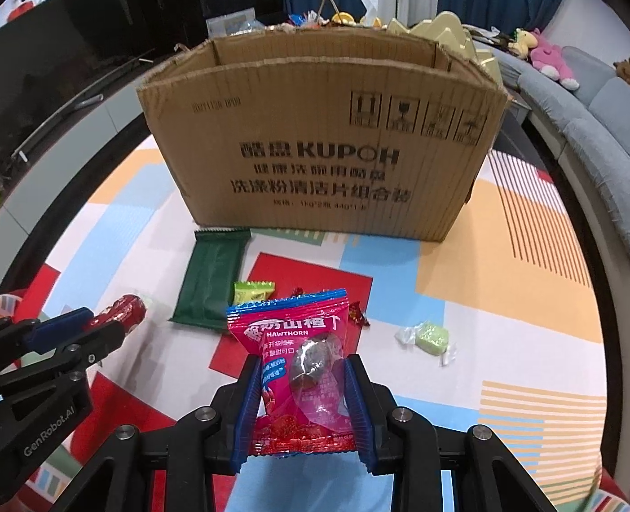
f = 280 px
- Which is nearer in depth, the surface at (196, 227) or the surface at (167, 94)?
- The surface at (167, 94) is closest.
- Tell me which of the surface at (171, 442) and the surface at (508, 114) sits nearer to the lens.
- The surface at (171, 442) is the nearer one.
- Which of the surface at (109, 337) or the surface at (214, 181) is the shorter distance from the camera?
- The surface at (109, 337).
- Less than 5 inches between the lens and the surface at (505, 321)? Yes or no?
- No.
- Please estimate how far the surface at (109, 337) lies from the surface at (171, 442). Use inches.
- 4.2 inches or so.
